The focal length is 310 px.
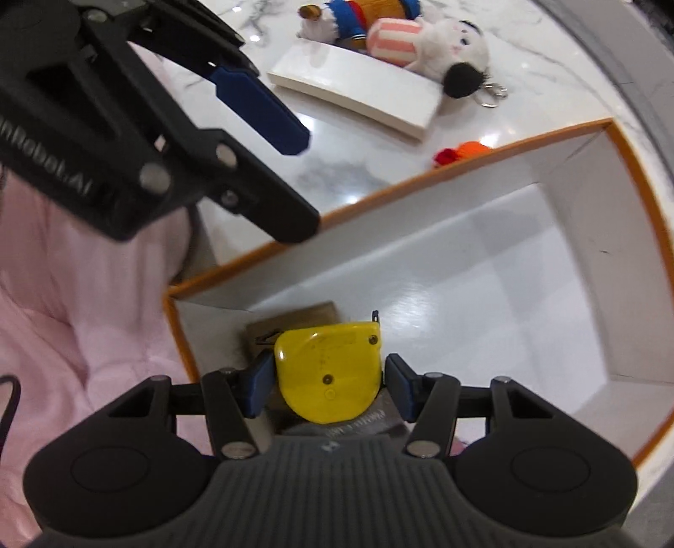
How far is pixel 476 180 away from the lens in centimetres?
15.7

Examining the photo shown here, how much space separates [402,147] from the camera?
0.247 meters

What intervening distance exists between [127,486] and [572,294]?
0.305m

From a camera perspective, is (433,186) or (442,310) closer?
(433,186)

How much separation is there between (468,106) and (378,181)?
0.424 ft

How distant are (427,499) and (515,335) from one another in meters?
0.221

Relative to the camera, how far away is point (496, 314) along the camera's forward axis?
22.2cm

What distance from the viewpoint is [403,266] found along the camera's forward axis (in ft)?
0.763

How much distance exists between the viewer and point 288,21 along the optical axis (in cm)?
28.4

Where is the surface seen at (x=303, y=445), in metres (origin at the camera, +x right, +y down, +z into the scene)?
(-0.006, 0.033, 0.055)

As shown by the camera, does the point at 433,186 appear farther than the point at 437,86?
No

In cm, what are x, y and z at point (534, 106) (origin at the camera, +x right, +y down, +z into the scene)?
(21.8, -18.5, 24.8)

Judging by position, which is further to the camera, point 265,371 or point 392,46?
point 392,46

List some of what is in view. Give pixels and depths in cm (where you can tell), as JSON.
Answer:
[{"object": "yellow tape measure", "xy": [328, 374], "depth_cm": 11.7}, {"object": "orange box", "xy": [422, 190], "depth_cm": 14.0}, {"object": "pink sleeve", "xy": [85, 317], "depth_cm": 22.3}, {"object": "brown card", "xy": [295, 321]}]

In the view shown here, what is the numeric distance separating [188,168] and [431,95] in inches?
9.03

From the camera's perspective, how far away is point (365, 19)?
0.751 ft

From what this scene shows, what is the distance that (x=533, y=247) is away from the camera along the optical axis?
224 millimetres

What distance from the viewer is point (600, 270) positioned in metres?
0.191
